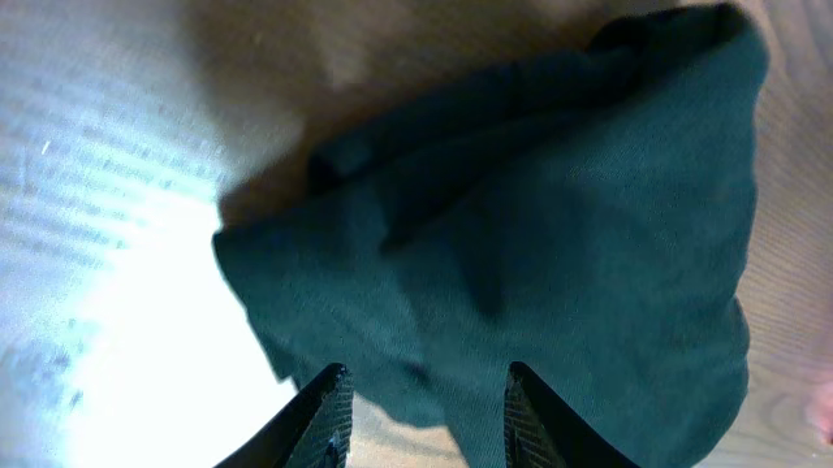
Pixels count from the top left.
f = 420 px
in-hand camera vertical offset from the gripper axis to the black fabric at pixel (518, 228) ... 16 mm up
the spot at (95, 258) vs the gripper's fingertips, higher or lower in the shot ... higher
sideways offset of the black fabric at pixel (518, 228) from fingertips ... 32 mm to the right
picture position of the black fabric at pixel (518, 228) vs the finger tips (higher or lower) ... higher
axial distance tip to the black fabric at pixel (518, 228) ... 49 mm
